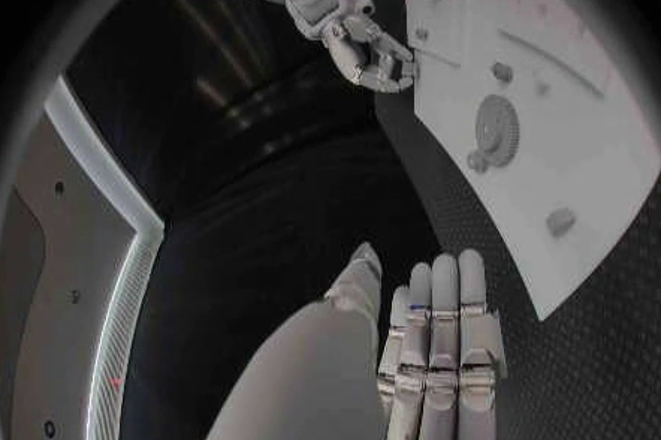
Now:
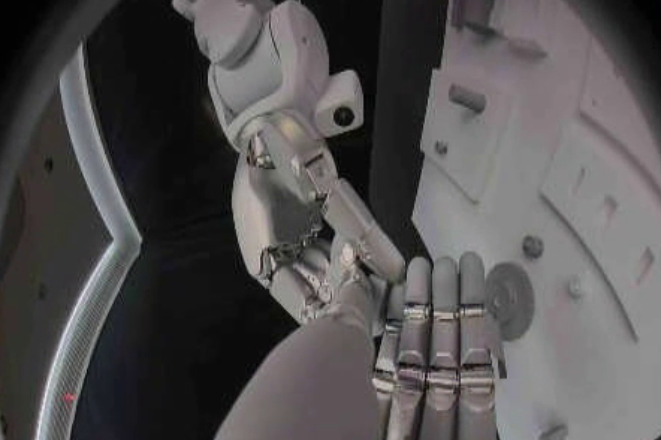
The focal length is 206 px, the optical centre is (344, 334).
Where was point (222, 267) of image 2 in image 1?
[244, 222]
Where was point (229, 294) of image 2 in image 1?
[255, 243]
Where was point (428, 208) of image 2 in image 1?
[424, 94]
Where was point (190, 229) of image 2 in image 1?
[208, 201]
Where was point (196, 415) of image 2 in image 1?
[237, 358]
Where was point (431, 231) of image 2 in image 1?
[431, 113]
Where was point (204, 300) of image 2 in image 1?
[231, 256]
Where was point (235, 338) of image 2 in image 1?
[266, 280]
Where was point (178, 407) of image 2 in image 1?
[219, 356]
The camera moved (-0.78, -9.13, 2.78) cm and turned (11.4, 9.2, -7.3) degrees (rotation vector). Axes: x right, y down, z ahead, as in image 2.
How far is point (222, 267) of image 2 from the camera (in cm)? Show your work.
Same point in image 1: (244, 222)
Lens distortion: too large to triangulate
Depth by eye ≈ 101.1 cm
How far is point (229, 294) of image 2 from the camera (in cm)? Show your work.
Same point in image 1: (255, 243)
Lens distortion: too large to triangulate
Depth by eye ≈ 92.0 cm
